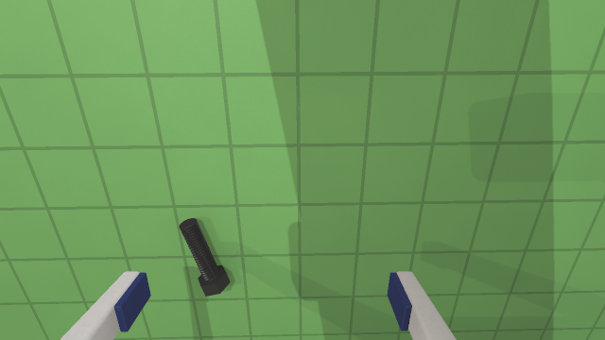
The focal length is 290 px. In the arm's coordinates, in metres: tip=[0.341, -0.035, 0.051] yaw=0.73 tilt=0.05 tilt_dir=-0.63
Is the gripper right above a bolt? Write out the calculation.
Bolt: pixel (204, 259)
Where the gripper would land: (276, 224)
Gap right in the picture ≈ -0.031 m
Gap up in the picture ≈ -0.012 m
Picture right, in the arm's axes = (cos(yaw), sin(yaw)) = (cos(0.73), sin(0.73)) = (0.745, 0.667)
Picture up, in the arm's axes = (-sin(yaw), cos(yaw)) = (-0.667, 0.745)
Move = gap right × picture right + gap up × picture up = -0.031 × (0.745, 0.667) + (-0.012) × (-0.667, 0.745) = (-0.015, -0.030) m
Goal = tip + move = (0.341, -0.035) + (-0.015, -0.030) = (0.326, -0.065) m
Length of the move = √((-0.015)² + (-0.030)²) = 0.034 m
Lined up (within 0.02 m)? 0.034 ≥ 0.02, so no
